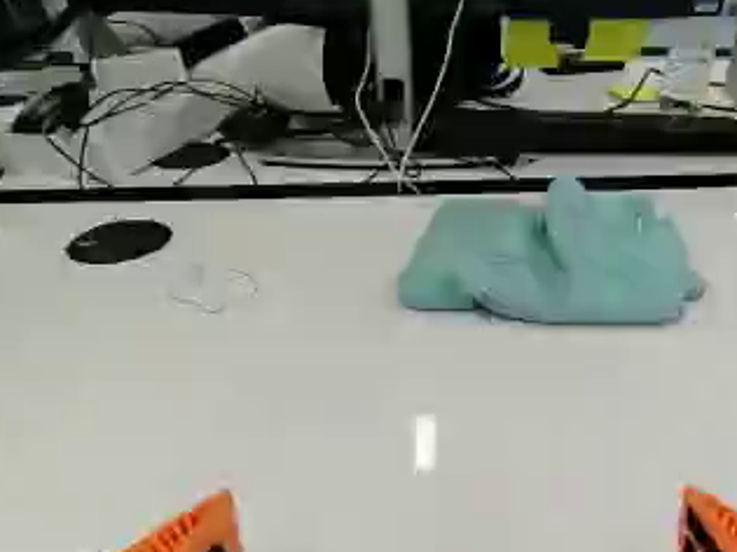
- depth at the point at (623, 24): 731 mm.
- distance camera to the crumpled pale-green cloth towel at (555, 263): 447 mm.
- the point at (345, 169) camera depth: 702 mm.
